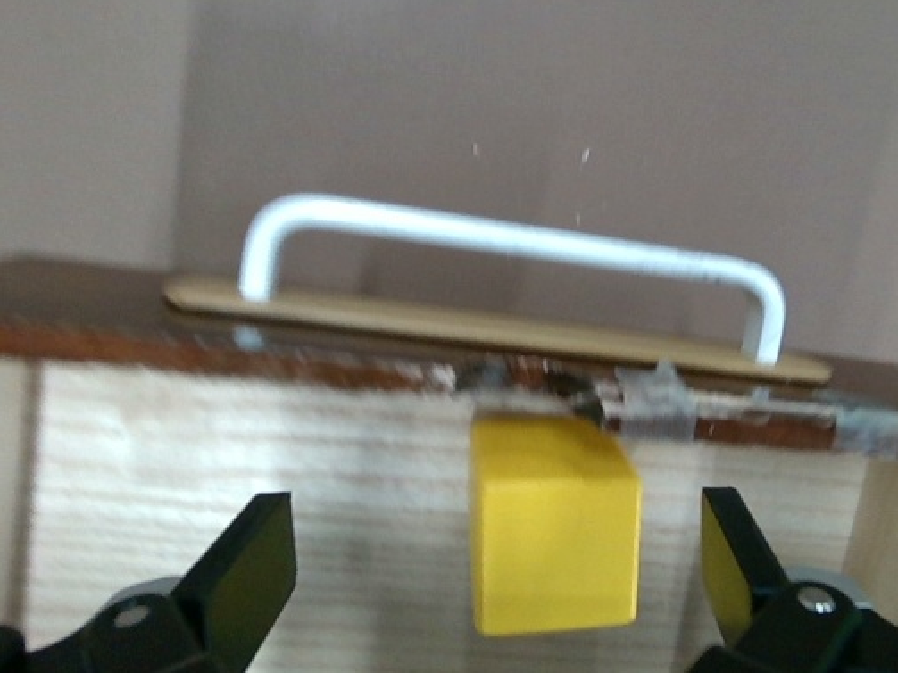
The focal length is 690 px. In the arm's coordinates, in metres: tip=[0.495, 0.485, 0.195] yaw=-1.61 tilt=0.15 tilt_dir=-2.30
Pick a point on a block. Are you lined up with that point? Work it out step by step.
Block: at (556, 523)
Going straight down, the gripper lands at: (475, 289)
Error right in the picture ~ 0.016 m
Error up in the picture ~ -0.023 m
Picture right, in the arm's axes = (cos(yaw), sin(yaw)) = (cos(-1.61), sin(-1.61)) = (-0.039, -0.999)
Picture up, in the arm's axes = (-sin(yaw), cos(yaw)) = (0.999, -0.039)
Move = error right * picture right + error up * picture up = 0.016 * (-0.039, -0.999) + (-0.023) * (0.999, -0.039) = (-0.024, -0.015) m
New position = tip + move = (0.495, 0.485) + (-0.024, -0.015) = (0.471, 0.470) m
Length of the move = sqrt((-0.024)**2 + (-0.015)**2) = 0.028 m
Lined up (within 0.02 m)? 0.028 >= 0.02, so no
